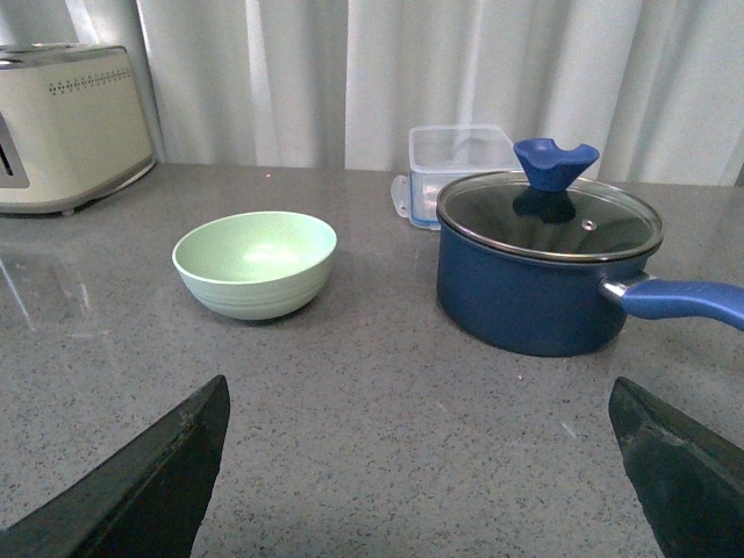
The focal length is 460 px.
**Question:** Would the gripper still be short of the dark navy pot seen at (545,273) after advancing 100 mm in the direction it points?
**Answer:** yes

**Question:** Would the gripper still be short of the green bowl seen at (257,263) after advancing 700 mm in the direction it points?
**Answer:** no

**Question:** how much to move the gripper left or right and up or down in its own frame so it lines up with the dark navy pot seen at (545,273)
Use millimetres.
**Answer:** It's 106 mm to the right and 77 mm down.

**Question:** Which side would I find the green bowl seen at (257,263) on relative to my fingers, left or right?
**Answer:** Left, judging by the image.

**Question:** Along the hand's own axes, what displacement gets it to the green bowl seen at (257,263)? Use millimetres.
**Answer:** In the gripper's frame, the offset from the fingertips to the green bowl seen at (257,263) is 119 mm to the left, 135 mm down and 318 mm forward.

